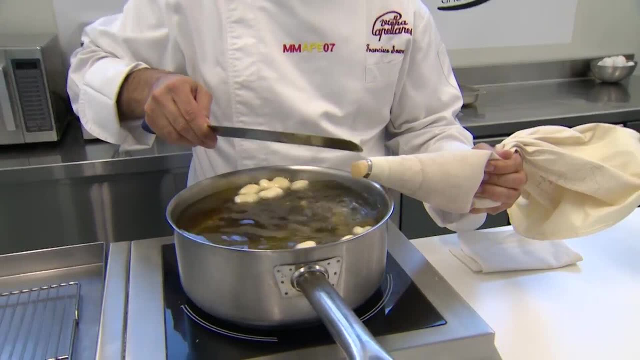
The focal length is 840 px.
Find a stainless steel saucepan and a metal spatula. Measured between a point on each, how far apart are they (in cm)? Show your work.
Stainless steel saucepan: at (287, 270), depth: about 92.9 cm
Metal spatula: at (280, 138), depth: about 115.1 cm
Gap in the image plane: about 15.8 cm
Depth gap = 115.1 - 92.9 = 22.2 cm
Straight-line distance = sqrt(gap in the image plane^2 + depth gap^2) = sqrt(15.8^2 + 22.2^2) = 27.2 cm
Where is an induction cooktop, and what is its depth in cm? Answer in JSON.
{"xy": [262, 342], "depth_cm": 98.2}
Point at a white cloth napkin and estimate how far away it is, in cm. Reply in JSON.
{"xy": [511, 252], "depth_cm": 128.7}
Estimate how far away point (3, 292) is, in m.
1.176
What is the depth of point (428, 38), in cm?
148.4
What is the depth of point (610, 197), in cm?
124.6
